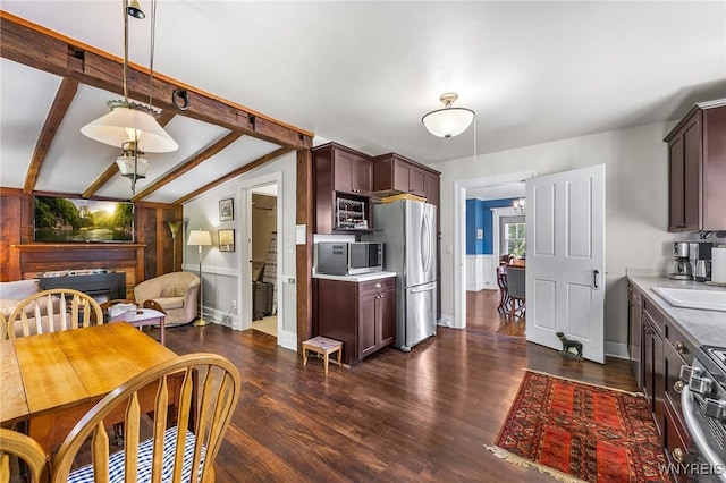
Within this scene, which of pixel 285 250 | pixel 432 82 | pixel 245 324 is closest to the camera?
pixel 432 82

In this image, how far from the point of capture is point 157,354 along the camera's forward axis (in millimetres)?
1495

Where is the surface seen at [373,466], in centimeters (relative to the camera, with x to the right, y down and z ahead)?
(6, 129, 178)

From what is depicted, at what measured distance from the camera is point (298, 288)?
11.9 feet

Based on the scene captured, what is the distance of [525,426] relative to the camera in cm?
213

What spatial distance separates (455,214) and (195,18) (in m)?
3.79

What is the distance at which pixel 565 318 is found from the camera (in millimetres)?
3475

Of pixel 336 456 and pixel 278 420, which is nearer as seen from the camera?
pixel 336 456

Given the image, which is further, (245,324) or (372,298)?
(245,324)

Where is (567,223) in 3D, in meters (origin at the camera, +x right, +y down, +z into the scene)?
(2.27, -0.20, 3.45)

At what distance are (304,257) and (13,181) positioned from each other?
13.9 ft

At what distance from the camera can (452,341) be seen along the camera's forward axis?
13.0 ft

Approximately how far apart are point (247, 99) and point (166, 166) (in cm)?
243

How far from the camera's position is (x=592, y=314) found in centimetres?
325

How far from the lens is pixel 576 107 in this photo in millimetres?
2846

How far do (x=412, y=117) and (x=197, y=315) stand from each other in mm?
4751

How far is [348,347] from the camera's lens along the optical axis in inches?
127

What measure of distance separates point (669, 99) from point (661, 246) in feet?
4.79

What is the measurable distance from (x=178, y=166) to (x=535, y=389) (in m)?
5.02

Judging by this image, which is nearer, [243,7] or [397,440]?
[243,7]

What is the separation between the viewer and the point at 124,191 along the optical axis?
5.15m

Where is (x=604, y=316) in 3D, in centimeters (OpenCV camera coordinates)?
(256, 80, 330)

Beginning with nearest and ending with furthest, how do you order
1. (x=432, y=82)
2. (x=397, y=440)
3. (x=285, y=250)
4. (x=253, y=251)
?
1. (x=397, y=440)
2. (x=432, y=82)
3. (x=285, y=250)
4. (x=253, y=251)
